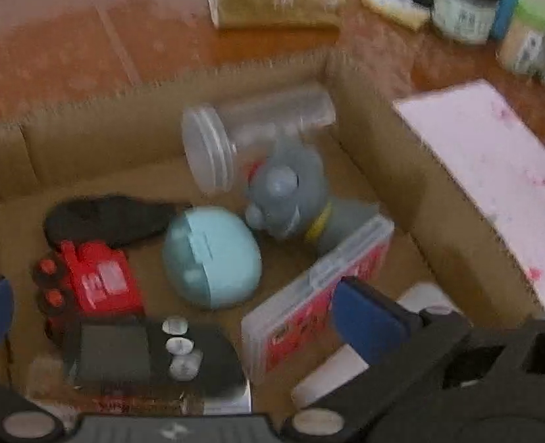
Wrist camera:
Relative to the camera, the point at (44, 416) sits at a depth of 60 millimeters.
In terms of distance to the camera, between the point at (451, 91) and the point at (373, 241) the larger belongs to the point at (451, 91).
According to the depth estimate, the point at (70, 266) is 224 millimeters from the camera.
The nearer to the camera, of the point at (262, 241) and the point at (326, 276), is the point at (326, 276).
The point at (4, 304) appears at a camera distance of 122 millimeters.
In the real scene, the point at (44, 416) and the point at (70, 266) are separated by 177 millimeters, point to point.
